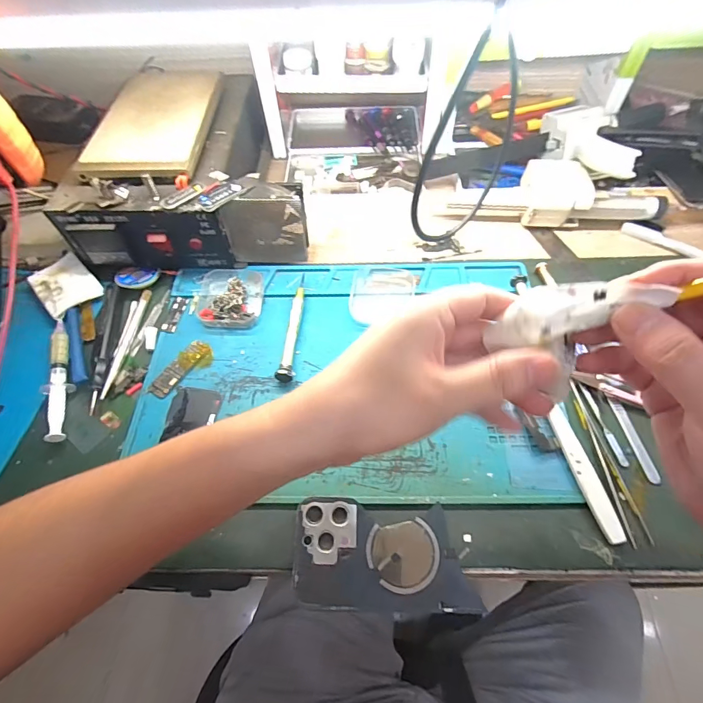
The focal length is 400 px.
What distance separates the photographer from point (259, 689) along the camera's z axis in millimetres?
412

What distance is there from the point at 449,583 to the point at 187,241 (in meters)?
0.38

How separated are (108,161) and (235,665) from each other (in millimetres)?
543

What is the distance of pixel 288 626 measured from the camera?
441 mm

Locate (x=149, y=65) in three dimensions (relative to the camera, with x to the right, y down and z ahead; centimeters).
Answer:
(-26.7, -37.8, 53.1)

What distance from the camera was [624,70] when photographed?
1.508ft

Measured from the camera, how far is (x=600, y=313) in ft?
0.63

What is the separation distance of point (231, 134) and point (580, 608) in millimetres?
699

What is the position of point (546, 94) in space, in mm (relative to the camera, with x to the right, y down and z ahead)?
(268, -355, 553)

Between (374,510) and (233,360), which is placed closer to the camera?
(374,510)

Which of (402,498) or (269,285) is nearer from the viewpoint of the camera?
(402,498)

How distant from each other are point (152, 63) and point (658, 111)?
644 mm

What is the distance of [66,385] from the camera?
370 millimetres

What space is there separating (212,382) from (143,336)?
9.5 centimetres

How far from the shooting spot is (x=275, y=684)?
0.41 metres

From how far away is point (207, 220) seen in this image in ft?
1.25

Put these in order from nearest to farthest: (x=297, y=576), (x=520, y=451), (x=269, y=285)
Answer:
(x=297, y=576) < (x=520, y=451) < (x=269, y=285)

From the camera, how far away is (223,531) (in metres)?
0.31

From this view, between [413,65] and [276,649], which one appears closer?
[276,649]

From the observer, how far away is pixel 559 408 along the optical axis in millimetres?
340

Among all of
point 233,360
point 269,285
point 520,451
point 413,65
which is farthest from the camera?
point 413,65

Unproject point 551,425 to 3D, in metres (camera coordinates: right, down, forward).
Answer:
(0.167, 0.061, 0.334)

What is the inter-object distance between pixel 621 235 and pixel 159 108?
1.745 ft
